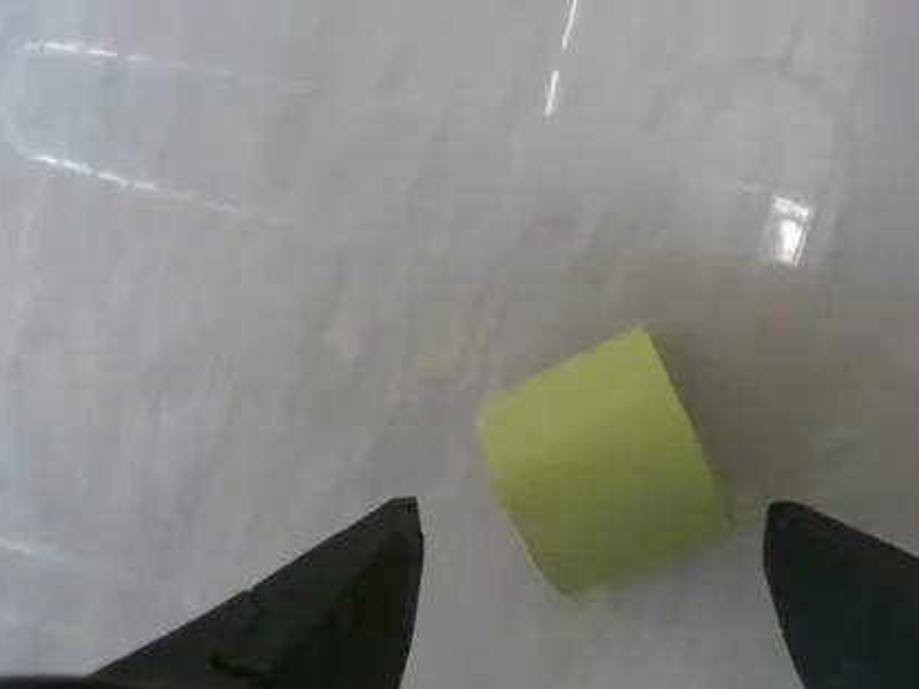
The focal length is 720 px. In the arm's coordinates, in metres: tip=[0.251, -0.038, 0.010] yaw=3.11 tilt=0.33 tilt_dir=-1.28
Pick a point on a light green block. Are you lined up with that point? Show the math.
Light green block: at (605, 461)
Where the gripper would land: (598, 525)
Error right in the image ≈ 0.002 m
Error up in the image ≈ 0.010 m
Image right, in the arm's axes = (cos(yaw), sin(yaw)) = (cos(3.11), sin(3.11)) = (-1.000, 0.032)
Image up, in the arm's axes = (-sin(yaw), cos(yaw)) = (-0.032, -1.000)
Move = error right × image right + error up × image up = 0.002 × (-1.000, 0.032) + 0.010 × (-0.032, -1.000) = (-0.002, -0.010) m
Target = tip + move = (0.251, -0.038) + (-0.002, -0.010) = (0.249, -0.048) m
Length of the move = √((-0.002)² + (-0.010)²) = 0.010 m
Lined up (within 0.02 m)? 0.010 < 0.02, so yes
